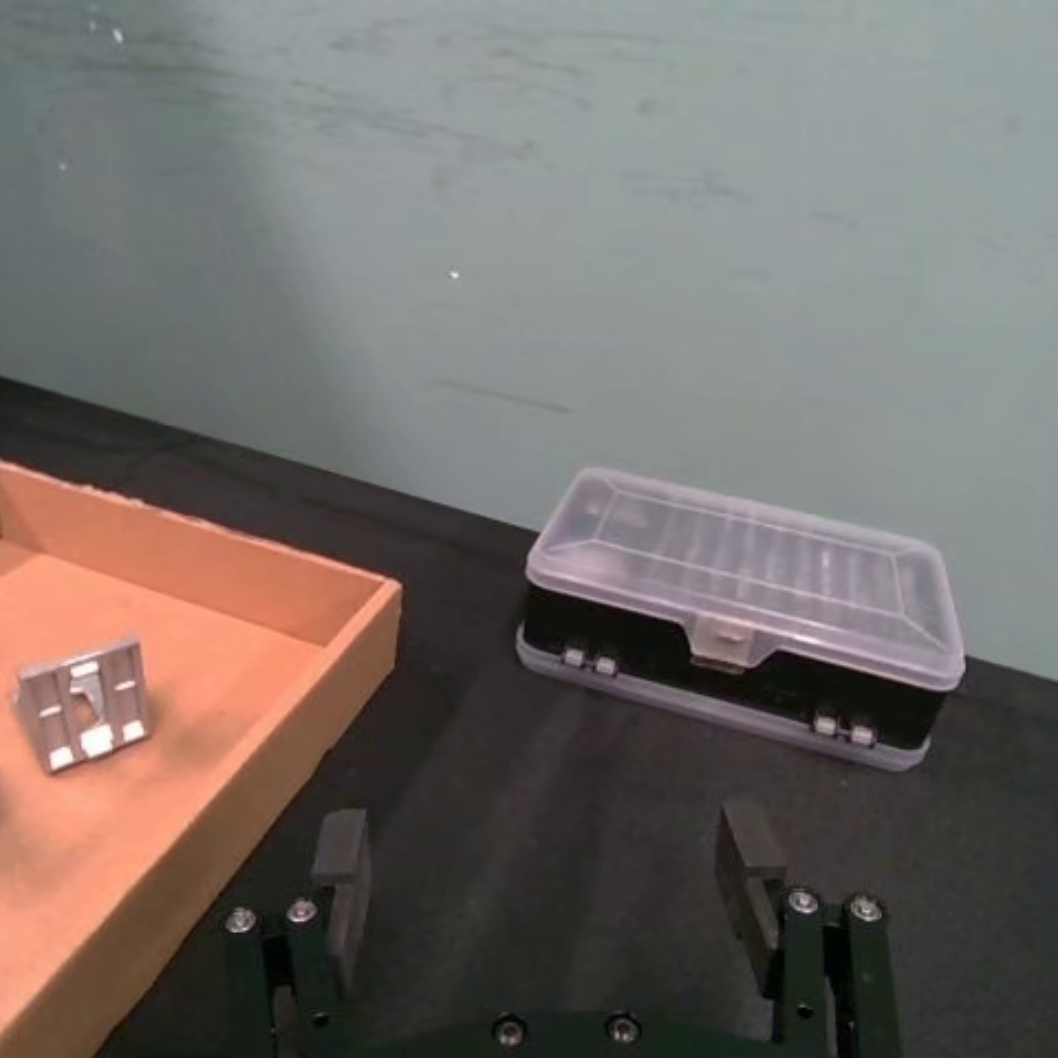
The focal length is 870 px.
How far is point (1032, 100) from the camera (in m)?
0.493
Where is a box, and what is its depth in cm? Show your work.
Pixel: (792, 627)
Endpoints: (530, 561), (962, 669)
Size in pixels = √((962 − 530)² + (669 − 561)²) = 445 px
Actual size ≈ 15.2 cm
Distance from the camera = focal length × actual size ÷ size in pixels = 870 × 15.2 ÷ 445 = 29.7 cm
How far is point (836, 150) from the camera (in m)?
0.544
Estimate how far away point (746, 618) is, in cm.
30.6
